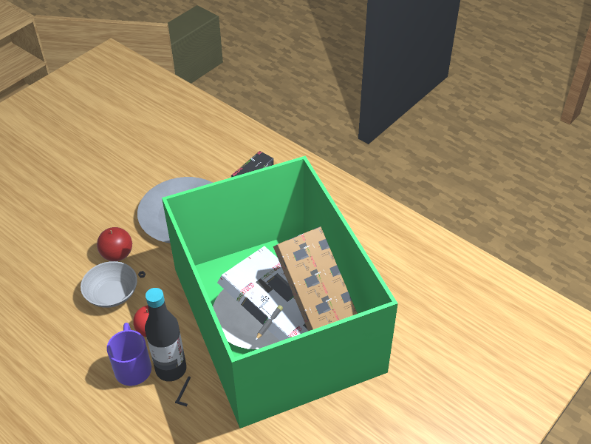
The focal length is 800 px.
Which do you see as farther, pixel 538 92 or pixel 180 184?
pixel 538 92

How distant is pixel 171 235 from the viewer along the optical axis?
1575 millimetres

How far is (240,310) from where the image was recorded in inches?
63.48

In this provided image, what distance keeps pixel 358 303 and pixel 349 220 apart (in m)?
0.29

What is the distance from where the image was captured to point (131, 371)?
1.47 m

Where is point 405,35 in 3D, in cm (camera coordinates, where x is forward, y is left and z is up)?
(291.3, -40.4, 67.9)

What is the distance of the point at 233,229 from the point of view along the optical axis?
1.67 metres

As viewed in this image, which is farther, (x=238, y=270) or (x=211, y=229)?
(x=211, y=229)

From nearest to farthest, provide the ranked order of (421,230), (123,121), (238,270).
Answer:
(238,270)
(421,230)
(123,121)

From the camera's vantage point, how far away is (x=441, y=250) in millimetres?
1725

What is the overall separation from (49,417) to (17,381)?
0.11 m

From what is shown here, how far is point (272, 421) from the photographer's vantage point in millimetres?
1453

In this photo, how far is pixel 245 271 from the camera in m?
1.54

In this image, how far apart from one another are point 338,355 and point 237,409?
200mm

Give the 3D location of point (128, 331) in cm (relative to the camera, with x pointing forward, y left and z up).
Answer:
(149.1, 31.3, -20.4)

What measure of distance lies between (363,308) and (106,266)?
547 mm

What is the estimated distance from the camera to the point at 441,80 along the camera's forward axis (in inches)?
132.53

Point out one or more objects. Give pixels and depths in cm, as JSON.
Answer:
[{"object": "bottle", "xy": [164, 338], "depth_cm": 140.8}, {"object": "box", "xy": [315, 279], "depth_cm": 147.5}]
